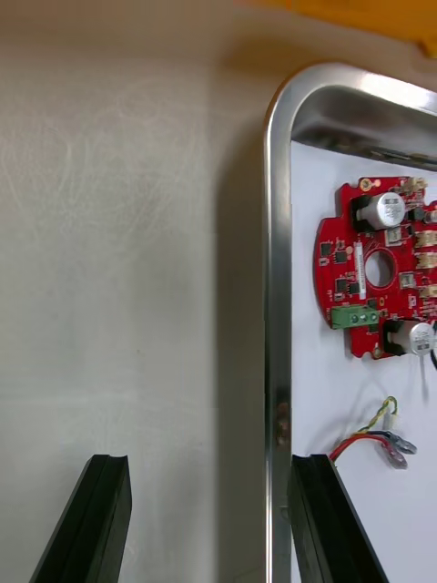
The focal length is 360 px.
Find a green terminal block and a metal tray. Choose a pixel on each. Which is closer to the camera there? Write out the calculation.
Green terminal block: pixel (339, 316), depth ≈ 17.1 cm
Metal tray: pixel (337, 107), depth ≈ 14.7 cm
Comparison: 14.7 < 17.1
Closer: metal tray
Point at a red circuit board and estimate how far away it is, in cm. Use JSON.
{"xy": [407, 292], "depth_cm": 18.3}
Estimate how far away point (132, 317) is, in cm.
13.6
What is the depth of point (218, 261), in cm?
15.1
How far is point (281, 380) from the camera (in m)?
0.131
